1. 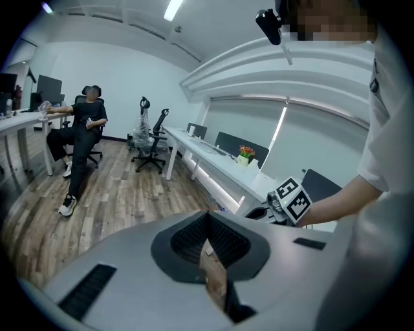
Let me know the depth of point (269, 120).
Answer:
1.16 metres
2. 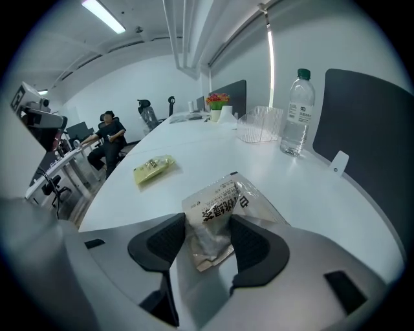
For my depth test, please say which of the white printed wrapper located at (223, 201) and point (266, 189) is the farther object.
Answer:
Point (266, 189)
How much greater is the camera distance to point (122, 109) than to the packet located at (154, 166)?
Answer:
1.97 metres
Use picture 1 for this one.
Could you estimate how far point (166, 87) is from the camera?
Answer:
2.20 metres
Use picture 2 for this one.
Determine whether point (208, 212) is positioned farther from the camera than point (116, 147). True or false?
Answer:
False
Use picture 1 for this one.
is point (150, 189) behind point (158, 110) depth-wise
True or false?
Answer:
False
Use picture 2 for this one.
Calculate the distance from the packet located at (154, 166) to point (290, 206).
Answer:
0.25 metres
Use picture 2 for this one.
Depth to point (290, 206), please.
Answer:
0.11 metres
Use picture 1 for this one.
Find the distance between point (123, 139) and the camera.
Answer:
2.16 metres
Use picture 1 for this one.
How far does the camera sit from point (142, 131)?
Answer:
1.27 metres
